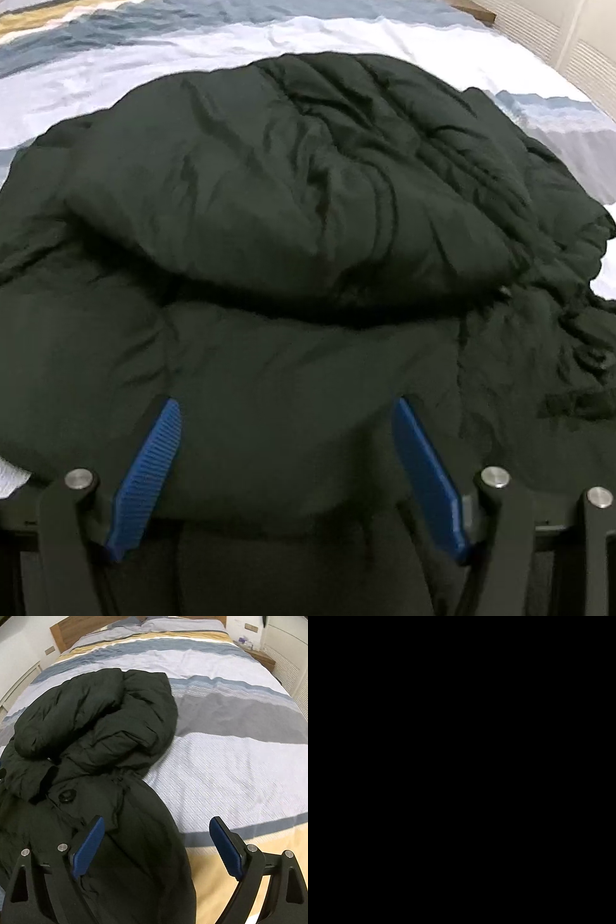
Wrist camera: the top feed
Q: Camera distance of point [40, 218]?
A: Around 201 millimetres.
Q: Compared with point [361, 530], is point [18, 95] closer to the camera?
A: no
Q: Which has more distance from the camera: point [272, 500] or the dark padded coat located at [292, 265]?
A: The farther one is the dark padded coat located at [292, 265].
